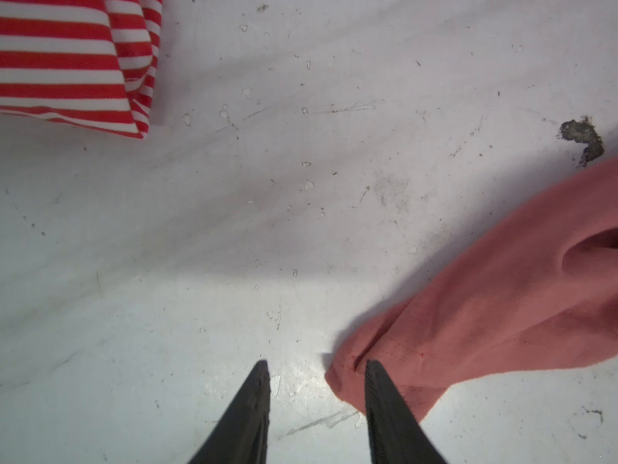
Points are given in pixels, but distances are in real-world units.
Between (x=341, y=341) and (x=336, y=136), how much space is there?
0.353ft

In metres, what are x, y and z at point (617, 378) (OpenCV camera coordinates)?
(0.201, 0.089, 0.159)

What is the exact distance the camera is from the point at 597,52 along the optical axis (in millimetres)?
143

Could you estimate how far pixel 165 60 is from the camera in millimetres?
134

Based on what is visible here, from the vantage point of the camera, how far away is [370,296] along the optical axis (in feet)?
0.487

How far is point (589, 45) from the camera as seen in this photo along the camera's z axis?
142 millimetres

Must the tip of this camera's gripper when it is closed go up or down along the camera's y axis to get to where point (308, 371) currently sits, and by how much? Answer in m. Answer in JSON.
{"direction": "down", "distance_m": 0.025}

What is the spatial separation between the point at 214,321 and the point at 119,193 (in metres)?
0.079

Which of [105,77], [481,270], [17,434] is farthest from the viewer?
[17,434]

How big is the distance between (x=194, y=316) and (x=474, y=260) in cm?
15.4

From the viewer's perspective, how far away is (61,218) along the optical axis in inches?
5.45

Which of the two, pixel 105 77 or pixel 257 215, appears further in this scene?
pixel 257 215

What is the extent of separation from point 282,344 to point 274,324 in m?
0.012

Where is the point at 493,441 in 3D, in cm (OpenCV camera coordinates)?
(11.6, 12.3, 15.9)

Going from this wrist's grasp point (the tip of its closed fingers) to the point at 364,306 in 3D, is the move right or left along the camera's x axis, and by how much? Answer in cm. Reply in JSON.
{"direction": "right", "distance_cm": 2.8}

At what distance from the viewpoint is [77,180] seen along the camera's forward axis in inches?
5.41

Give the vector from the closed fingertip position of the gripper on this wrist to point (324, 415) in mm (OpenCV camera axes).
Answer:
(5, 50, 58)

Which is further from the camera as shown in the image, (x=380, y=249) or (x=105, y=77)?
(x=380, y=249)

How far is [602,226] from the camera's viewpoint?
0.112 m

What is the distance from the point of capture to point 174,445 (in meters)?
0.150

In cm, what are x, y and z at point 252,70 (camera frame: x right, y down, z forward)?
(-2.9, -7.9, 13.6)

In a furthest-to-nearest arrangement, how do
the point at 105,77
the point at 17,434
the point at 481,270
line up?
the point at 17,434 → the point at 481,270 → the point at 105,77

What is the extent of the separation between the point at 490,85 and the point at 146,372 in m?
0.242

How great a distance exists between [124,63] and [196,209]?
0.213 ft

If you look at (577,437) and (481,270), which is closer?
(481,270)

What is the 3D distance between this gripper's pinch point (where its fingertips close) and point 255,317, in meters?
0.062

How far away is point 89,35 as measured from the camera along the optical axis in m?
0.100
